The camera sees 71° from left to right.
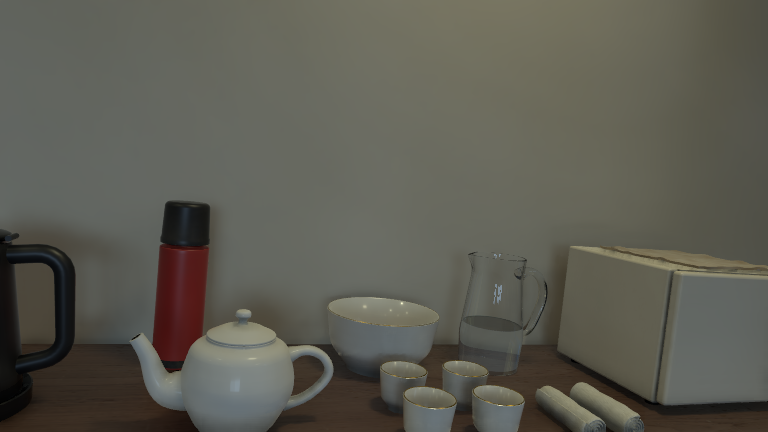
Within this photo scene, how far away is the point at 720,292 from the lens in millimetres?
876

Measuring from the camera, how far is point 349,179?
1053 millimetres

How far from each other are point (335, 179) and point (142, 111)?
14.08 inches

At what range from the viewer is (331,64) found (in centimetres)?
102.2

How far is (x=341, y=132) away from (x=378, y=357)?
428mm

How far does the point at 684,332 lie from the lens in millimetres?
861

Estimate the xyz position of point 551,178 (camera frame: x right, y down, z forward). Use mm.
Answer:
(367, -82, 1189)

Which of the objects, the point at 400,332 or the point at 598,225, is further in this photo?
the point at 598,225

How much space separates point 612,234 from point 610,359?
368 mm

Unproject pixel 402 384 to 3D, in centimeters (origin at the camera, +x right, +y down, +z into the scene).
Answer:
(2.6, 23.6, 76.0)

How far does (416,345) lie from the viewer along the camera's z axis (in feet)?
2.923

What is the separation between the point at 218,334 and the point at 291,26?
23.39 inches

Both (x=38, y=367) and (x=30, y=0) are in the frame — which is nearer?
(x=38, y=367)

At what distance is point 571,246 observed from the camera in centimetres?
111.0

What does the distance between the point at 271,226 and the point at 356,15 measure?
0.430m

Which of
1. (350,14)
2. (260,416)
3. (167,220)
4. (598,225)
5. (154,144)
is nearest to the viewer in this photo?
(260,416)

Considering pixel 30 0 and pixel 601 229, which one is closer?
pixel 30 0

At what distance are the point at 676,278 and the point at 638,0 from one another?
0.691 metres

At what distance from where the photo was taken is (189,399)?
25.04 inches

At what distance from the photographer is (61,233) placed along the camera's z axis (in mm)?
912

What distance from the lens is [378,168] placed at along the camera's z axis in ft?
3.505

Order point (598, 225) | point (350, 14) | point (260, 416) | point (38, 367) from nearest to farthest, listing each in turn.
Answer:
point (260, 416) → point (38, 367) → point (350, 14) → point (598, 225)

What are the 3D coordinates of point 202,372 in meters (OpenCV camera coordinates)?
(-0.211, 0.182, 0.632)
